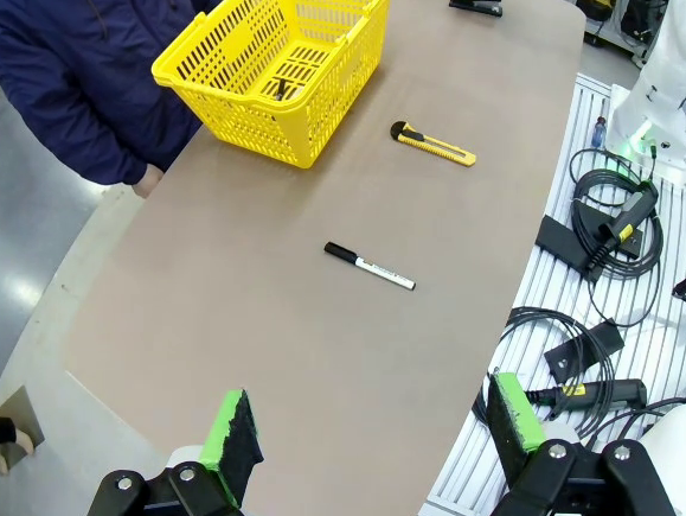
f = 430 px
(1) From the camera, how far is the point at (312, 297)?
Solution: The depth is 23.0 inches.
(2) If I'm looking through this camera, how far away is the point at (232, 102)?
Solution: Approximately 19.7 inches.
(3) Let me know the depth of the point at (341, 299).
Solution: Roughly 22.8 inches from the viewpoint.
(4) How far is the point at (591, 221) from where the picture was taken?
Solution: Estimated at 28.4 inches.
(5) Find the depth of the point at (32, 107).
Solution: The depth is 23.7 inches.
(6) Estimate the distance from the camera to the point at (191, 419).
Solution: Looks like 21.0 inches.
(7) Tell me how far into the scene the point at (328, 206) sits, measured from the camera.
Solution: The camera is 25.0 inches from the point at (328, 206).
